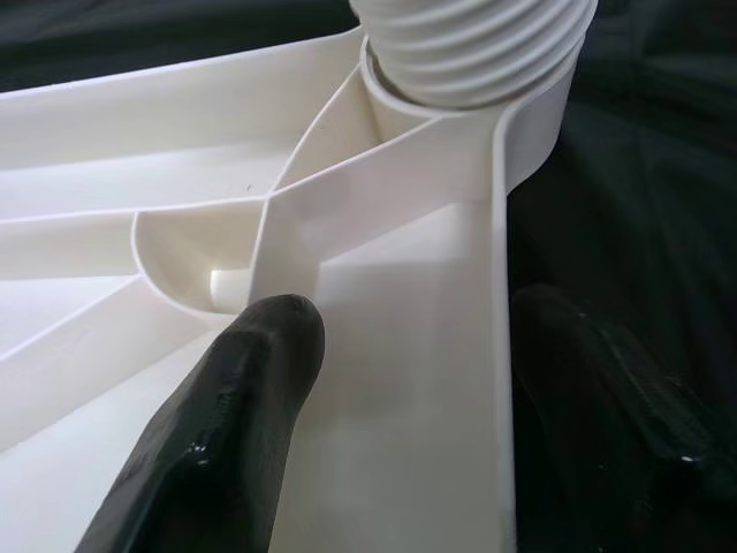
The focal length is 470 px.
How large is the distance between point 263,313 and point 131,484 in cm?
3.8

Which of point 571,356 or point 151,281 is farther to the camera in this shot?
point 151,281

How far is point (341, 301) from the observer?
0.375 ft

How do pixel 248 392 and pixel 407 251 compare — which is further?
pixel 407 251

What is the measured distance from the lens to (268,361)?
70 millimetres

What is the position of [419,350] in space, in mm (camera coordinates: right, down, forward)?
(10, 16, 97)

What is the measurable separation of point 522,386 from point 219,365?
0.05m

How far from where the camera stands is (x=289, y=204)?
10.6cm

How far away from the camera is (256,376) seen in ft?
0.21

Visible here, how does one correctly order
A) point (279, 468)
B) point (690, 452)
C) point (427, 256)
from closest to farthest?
point (690, 452) < point (279, 468) < point (427, 256)

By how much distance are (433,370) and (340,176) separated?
4.7 cm

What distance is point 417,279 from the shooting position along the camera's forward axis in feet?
0.36

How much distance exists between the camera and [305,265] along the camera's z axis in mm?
118

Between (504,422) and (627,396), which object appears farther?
(504,422)

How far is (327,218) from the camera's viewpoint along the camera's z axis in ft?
0.38

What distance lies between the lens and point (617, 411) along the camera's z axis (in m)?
0.06

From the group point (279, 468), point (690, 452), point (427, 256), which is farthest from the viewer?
point (427, 256)

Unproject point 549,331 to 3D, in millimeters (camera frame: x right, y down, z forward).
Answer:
(30, 9, 80)

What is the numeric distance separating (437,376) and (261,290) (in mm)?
39

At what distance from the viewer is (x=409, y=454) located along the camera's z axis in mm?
84

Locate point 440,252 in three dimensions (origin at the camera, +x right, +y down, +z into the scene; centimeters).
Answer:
(1.6, -0.6, 11.2)

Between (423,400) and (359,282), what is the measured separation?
0.04 meters

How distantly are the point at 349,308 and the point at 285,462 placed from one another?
0.127 ft
